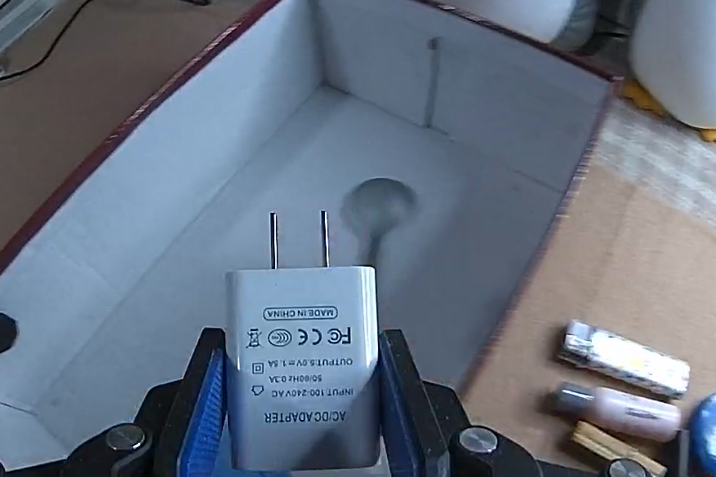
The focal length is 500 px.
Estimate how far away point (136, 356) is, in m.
0.265
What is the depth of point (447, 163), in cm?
30.7
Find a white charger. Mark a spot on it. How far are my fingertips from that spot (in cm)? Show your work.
Where the fingertips would meet: pixel (304, 352), depth ≈ 12.9 cm
White charger: pixel (304, 329), depth ≈ 10.8 cm
Forward = object depth - fingertip depth = 10.8 - 12.9 = -2.1 cm
Right of the fingertips ≈ 0.0 cm
Down from the fingertips ≈ -1.1 cm
Straight-line distance = √(forward² + right² + down²) = √((-2.1)² + 0.0² + (-1.1)²) = 2.4 cm
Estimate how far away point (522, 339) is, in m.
0.244
